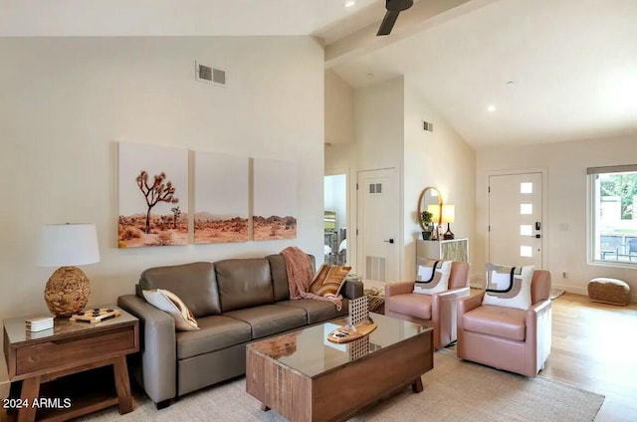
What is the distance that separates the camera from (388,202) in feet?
20.4

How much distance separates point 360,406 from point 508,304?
1946 mm

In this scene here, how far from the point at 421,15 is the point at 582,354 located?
3.84m

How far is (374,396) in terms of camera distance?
2.51m

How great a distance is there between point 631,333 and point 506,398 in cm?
264

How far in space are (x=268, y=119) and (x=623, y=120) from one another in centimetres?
530

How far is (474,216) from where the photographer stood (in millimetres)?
7672

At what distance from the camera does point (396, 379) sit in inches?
105

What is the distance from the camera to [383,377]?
2580 millimetres

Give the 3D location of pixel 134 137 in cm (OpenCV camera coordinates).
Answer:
(-166, -66, 344)

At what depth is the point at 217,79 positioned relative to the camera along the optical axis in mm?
4043

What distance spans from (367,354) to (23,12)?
3.26m

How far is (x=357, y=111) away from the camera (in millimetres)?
6688

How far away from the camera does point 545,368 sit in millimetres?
3361

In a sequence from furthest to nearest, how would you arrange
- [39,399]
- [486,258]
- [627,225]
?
[486,258]
[627,225]
[39,399]

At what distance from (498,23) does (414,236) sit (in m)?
3.19

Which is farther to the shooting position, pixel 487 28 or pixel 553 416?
pixel 487 28

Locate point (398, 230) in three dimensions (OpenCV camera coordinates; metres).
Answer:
(1.28, 0.31, 6.09)

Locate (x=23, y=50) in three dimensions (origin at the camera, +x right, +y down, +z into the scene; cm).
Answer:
(-226, -123, 291)

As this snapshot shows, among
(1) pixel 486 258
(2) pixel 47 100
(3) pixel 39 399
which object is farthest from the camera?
(1) pixel 486 258

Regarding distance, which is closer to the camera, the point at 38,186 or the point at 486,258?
the point at 38,186

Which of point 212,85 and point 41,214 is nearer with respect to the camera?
point 41,214

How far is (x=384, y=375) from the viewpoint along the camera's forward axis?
259 cm
